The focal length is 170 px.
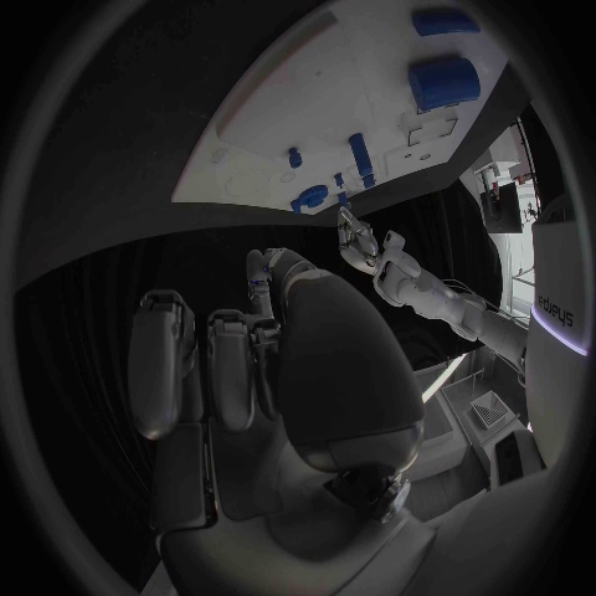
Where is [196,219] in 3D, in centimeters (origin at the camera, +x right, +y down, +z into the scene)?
(-17.2, -11.0, 25.2)

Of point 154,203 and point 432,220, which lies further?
point 432,220

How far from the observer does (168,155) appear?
0.11 metres

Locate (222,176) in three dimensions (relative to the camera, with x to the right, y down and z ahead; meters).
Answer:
(-0.088, -0.119, 0.174)

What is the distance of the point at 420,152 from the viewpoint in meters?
0.19

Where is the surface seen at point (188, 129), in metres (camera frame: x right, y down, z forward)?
(-0.093, -0.118, 0.099)

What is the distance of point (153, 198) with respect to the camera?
0.490 ft

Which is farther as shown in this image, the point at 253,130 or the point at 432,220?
the point at 432,220

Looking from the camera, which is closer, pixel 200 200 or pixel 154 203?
pixel 154 203

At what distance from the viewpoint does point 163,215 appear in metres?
0.19

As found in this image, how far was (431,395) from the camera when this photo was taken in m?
1.33

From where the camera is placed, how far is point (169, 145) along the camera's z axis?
0.10 meters

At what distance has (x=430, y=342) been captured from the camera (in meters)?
1.02

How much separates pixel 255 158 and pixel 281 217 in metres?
0.27

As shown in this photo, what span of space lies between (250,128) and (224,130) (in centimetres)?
2.1

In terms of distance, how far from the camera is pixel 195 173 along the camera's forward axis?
14.6 centimetres

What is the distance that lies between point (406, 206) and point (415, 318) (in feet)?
2.11

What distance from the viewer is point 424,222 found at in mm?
951

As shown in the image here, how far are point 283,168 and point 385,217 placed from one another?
3.366 feet

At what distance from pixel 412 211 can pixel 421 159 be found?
3.236 ft

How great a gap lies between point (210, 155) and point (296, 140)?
0.286 ft

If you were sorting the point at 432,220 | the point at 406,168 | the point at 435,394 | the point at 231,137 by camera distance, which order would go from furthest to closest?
the point at 435,394
the point at 432,220
the point at 406,168
the point at 231,137

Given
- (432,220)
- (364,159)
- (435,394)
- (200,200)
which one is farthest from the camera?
(435,394)
